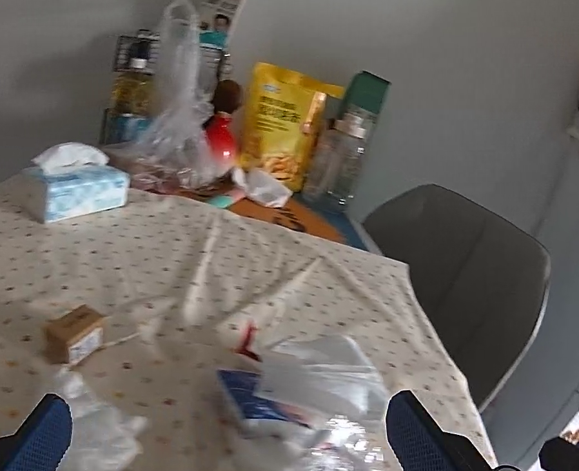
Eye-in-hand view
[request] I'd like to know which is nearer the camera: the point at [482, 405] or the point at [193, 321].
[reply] point at [193, 321]
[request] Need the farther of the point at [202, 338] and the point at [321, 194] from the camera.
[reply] point at [321, 194]
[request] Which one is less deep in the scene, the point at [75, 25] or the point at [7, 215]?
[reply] point at [7, 215]
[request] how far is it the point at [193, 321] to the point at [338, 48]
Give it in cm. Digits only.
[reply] 90.9
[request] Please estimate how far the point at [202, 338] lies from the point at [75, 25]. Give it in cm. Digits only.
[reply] 105.4
